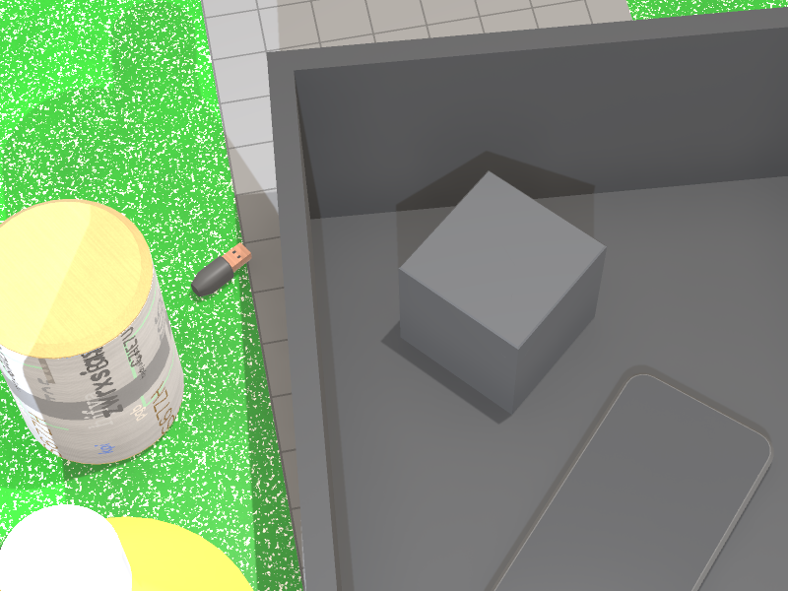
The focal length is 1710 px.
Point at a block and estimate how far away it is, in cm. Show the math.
Position in the image: (499, 291)
Edges: (444, 366), (552, 212)
Span in the image = √((552 - 444)² + (366 - 212)²) = 188 px
Actual span ≈ 8.7 cm
Distance from the camera = focal length × actual span / span in the image = 1710 × 8.7 / 188 = 79.1 cm
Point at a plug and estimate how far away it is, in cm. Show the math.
Position in the image: (220, 271)
Edges: (194, 290), (248, 250)
Span in the image = √((248 - 194)² + (290 - 250)²) = 67 px
Actual span ≈ 3.2 cm
Distance from the camera = focal length × actual span / span in the image = 1710 × 3.2 / 67 = 81.7 cm
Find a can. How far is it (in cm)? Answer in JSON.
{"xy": [86, 332], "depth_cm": 67.0}
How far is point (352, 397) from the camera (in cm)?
77.1
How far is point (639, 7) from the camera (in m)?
0.88
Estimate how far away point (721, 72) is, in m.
0.75
